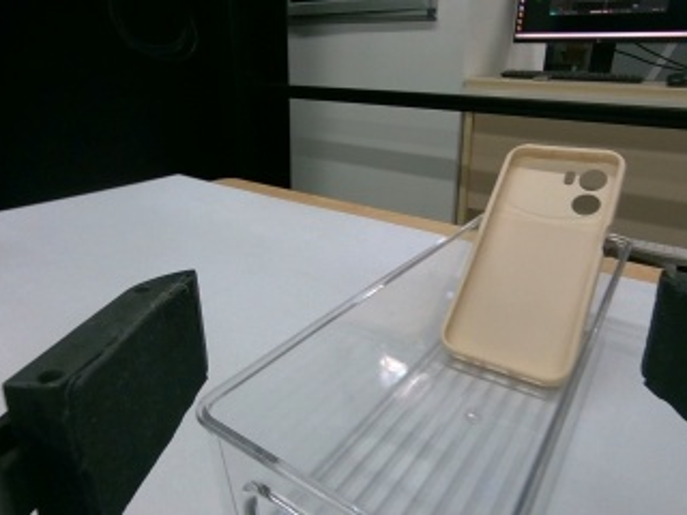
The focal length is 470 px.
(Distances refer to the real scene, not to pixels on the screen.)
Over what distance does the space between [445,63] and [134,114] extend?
978mm

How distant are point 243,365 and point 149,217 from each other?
13.26 inches

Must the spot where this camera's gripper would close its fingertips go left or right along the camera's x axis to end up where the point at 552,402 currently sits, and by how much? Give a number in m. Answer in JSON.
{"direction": "right", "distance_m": 0.097}

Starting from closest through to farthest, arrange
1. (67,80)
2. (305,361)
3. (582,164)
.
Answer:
(305,361) → (582,164) → (67,80)

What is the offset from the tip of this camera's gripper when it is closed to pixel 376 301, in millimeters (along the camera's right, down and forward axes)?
(-1, 15, 118)

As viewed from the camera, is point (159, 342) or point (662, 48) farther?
point (662, 48)

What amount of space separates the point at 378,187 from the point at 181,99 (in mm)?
734

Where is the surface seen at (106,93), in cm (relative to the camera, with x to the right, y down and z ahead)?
(-69.6, -48.6, 143.0)

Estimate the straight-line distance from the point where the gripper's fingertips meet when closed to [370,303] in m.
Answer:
0.114

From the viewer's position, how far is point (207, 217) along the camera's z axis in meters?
0.560

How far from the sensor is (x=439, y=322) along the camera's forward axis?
302 millimetres

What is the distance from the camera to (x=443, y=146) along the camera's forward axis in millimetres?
1540

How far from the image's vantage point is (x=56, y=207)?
604 millimetres

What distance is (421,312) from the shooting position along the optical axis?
0.275m

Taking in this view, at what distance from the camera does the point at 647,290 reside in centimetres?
36.9

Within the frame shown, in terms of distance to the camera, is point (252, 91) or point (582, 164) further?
point (252, 91)

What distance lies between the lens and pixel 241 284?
1.289 feet

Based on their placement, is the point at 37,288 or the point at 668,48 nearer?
the point at 37,288

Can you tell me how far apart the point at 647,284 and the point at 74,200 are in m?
0.665

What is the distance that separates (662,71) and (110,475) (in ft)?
6.907

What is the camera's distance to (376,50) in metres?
1.547

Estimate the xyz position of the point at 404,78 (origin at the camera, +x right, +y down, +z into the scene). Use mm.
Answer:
(204, -589, 1517)

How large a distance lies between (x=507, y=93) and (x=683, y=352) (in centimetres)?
142.1

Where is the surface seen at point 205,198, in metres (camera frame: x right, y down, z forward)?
(-0.182, -0.079, 0.637)

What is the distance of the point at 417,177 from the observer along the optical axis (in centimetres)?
163.2

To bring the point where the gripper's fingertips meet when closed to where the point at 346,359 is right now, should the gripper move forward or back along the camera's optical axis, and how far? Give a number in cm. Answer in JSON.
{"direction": "forward", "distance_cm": 10.6}

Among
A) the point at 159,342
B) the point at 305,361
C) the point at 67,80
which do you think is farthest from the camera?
the point at 67,80
